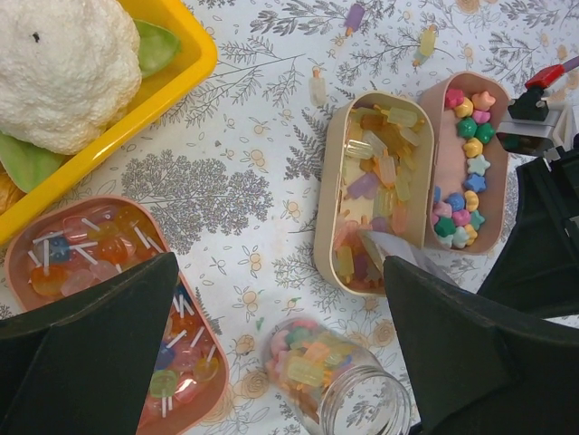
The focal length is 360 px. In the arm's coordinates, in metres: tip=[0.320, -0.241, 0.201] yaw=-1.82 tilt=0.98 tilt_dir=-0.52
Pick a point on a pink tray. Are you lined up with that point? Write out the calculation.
Pink tray: pixel (19, 265)
Spot straight below the gripper: (205, 250)
Offset right in the picture ≈ -0.134 m
Offset up in the picture ≈ -0.009 m
Picture right, in the arm's axes = (cos(yaw), sin(yaw)) = (cos(-1.82), sin(-1.82)) = (-0.247, -0.969)
Picture up, in the arm's axes = (-sin(yaw), cos(yaw)) = (0.969, -0.247)
Move = offset right · picture right + offset up · picture up = -0.134 · (-0.247, -0.969) + (-0.009) · (0.969, -0.247) = (0.024, 0.132) m
Target = tip + move = (0.320, -0.241) + (0.024, 0.132) = (0.344, -0.109) m
Distance to move = √(0.024² + 0.132²) = 0.134 m
Lined up (within 0.02 m)? 0.134 ≥ 0.02, so no
